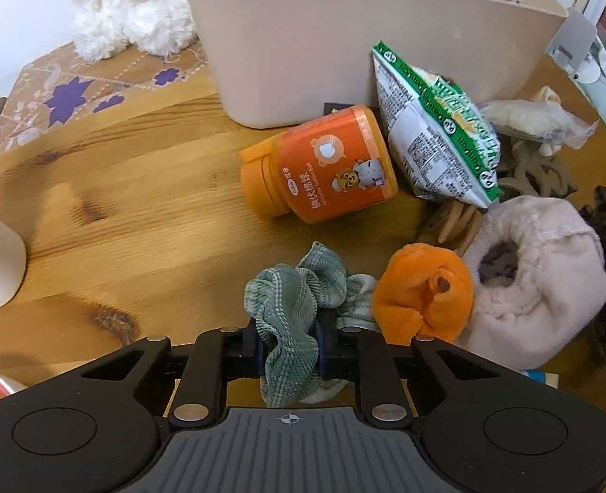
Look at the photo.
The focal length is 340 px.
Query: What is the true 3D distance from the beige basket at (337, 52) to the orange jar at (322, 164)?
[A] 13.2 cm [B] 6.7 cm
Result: B
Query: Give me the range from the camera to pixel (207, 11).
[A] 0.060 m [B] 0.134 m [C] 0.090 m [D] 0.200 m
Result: B
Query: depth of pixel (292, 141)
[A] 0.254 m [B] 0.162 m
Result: B
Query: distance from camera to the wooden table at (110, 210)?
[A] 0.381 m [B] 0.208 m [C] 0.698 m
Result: B
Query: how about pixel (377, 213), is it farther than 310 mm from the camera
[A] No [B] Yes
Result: A
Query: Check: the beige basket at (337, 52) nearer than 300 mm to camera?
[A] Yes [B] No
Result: A
